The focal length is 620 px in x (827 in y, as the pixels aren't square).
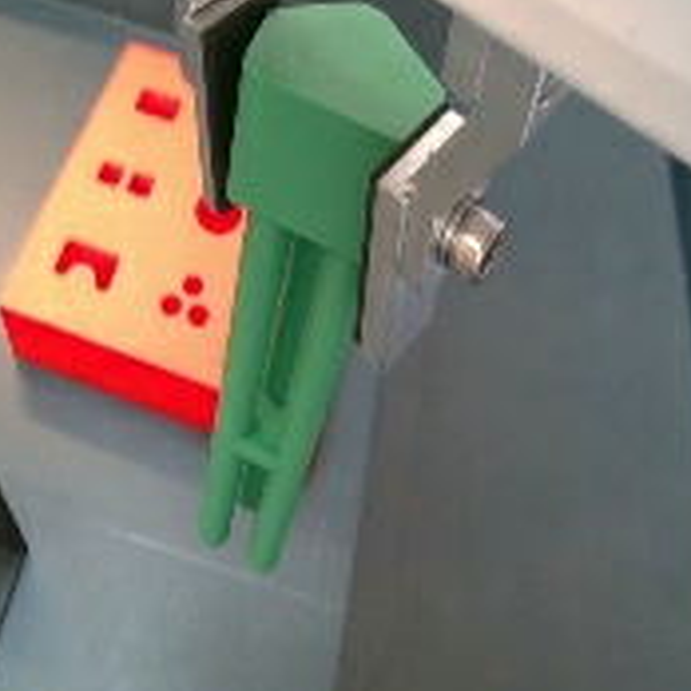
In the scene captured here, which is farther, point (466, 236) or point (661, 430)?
point (661, 430)

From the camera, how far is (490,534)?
0.359 meters

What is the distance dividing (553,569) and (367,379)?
7.64 inches

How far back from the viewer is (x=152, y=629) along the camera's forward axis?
374 millimetres

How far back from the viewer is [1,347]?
43.4 cm

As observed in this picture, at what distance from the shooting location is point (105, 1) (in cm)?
60.5

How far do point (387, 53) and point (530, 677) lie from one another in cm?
24.8

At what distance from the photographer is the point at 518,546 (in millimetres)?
345

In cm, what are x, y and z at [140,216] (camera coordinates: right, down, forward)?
(-15.2, -7.2, 44.8)

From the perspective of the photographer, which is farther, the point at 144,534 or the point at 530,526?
the point at 144,534

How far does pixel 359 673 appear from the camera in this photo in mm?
369

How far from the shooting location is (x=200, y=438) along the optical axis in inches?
17.18

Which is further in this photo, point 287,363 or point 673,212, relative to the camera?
point 673,212

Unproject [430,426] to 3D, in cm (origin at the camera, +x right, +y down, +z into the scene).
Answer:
(5.7, 4.1, 42.5)

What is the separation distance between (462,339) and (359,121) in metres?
0.325

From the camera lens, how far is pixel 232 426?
18.9 centimetres

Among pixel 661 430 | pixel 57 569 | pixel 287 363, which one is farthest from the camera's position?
pixel 57 569

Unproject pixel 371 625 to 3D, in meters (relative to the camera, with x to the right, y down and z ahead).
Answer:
(0.015, 0.129, 0.380)

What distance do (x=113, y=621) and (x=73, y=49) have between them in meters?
0.424

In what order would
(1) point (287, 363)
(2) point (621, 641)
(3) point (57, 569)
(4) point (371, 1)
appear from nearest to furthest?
(1) point (287, 363) → (2) point (621, 641) → (3) point (57, 569) → (4) point (371, 1)

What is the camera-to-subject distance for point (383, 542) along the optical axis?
1.327 feet

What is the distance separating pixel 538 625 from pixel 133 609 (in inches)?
9.39

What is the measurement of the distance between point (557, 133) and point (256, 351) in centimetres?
37.6
